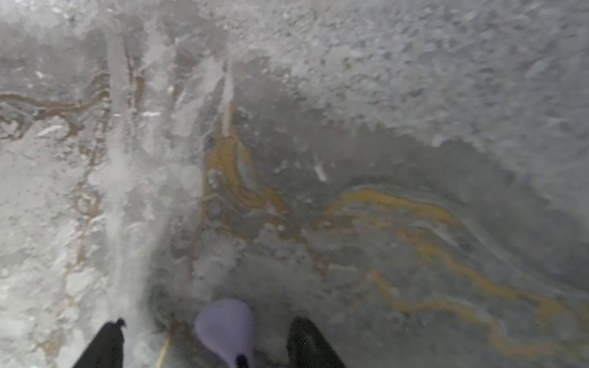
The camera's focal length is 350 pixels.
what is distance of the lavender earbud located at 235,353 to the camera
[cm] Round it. I'd say 10 cm.
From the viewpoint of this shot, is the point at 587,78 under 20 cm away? yes
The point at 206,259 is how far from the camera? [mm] Approximately 106 mm.
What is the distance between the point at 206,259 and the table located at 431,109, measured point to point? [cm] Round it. They're about 7 cm apart.
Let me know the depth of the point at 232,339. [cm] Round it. 10 cm from the camera.
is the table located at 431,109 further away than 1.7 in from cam yes
